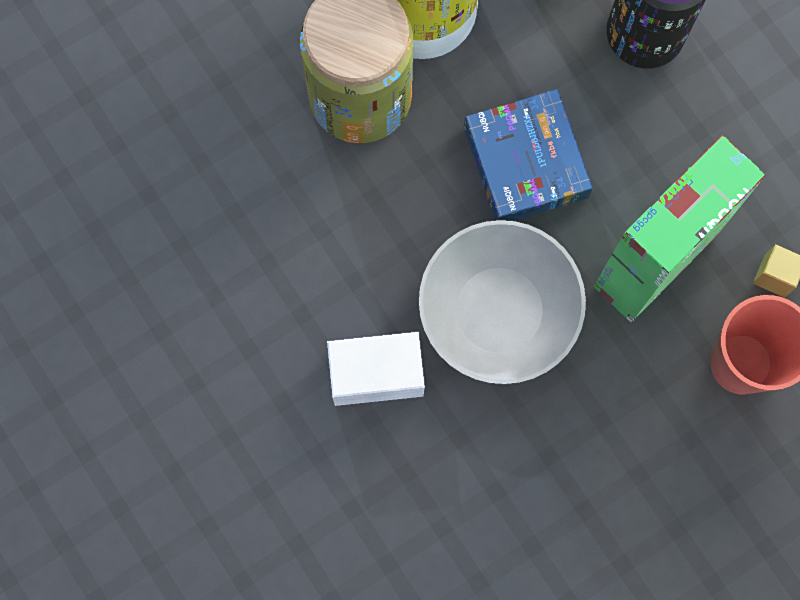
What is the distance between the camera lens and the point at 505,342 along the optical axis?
120.9cm

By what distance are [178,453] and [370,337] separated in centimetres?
17.1

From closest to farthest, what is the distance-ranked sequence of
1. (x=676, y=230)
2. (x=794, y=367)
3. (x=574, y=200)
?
(x=676, y=230) < (x=794, y=367) < (x=574, y=200)

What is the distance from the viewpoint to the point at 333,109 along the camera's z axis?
1171 mm

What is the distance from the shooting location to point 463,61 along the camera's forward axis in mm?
1258

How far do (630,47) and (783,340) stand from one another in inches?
9.86

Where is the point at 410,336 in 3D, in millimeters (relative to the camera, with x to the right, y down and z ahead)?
(8, 27, 1165)

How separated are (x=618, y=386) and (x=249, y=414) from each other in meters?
0.28

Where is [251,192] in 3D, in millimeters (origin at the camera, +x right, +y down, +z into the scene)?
(-115, -83, 1236)

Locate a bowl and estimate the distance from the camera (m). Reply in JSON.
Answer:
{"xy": [502, 302], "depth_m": 1.215}

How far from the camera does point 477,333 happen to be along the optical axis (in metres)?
1.21

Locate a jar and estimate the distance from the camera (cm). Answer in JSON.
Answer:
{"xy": [358, 67], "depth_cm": 110.8}

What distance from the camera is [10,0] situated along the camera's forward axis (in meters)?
1.27

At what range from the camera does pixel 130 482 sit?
1.19 meters

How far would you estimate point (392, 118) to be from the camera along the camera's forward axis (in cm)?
120.7

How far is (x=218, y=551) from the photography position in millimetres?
1181

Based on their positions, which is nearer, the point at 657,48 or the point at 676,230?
the point at 676,230

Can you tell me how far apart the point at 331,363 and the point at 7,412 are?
25.1cm

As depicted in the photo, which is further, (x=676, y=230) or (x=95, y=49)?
(x=95, y=49)
